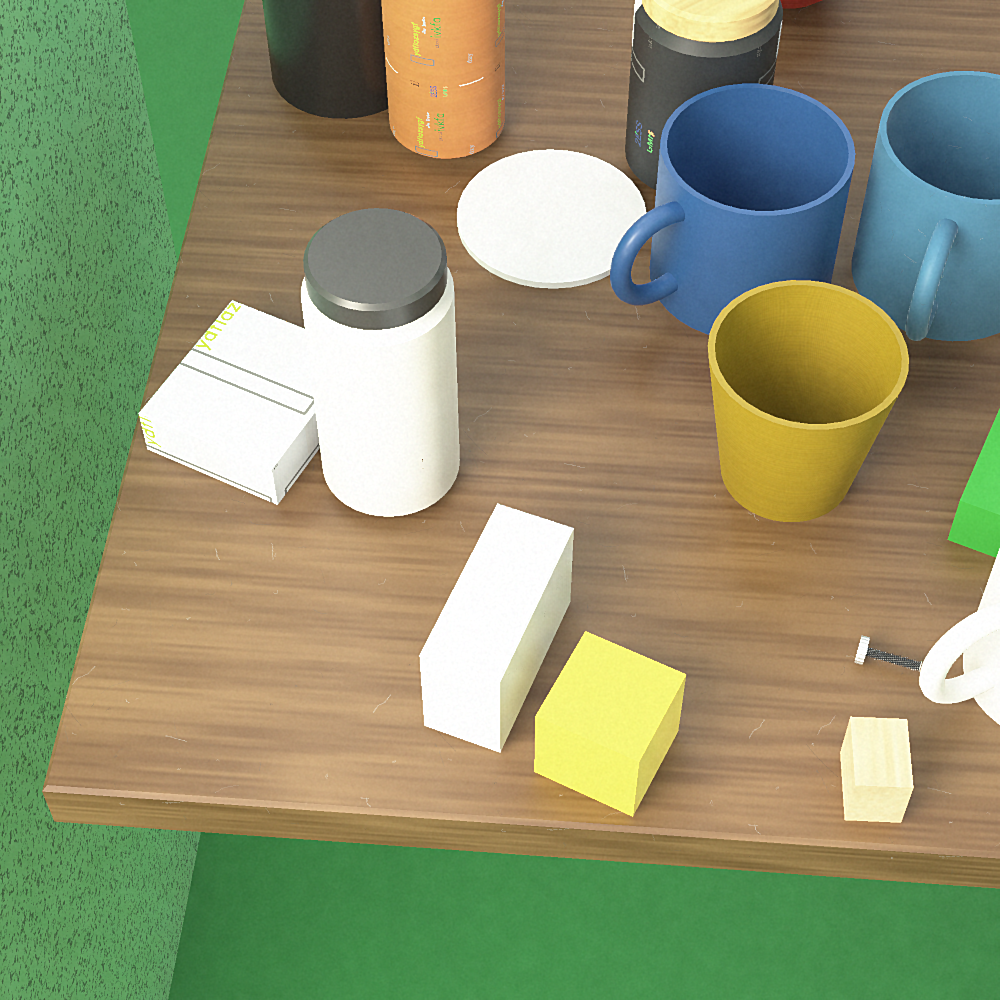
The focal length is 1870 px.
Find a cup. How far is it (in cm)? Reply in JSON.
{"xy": [800, 379], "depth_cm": 85.2}
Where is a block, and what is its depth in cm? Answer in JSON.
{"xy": [876, 769], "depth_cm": 73.0}
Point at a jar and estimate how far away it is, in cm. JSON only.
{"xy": [382, 360], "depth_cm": 75.1}
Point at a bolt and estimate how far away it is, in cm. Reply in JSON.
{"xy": [883, 656], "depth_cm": 78.6}
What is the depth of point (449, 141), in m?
0.966
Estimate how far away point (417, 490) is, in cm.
82.3
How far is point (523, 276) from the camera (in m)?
0.926
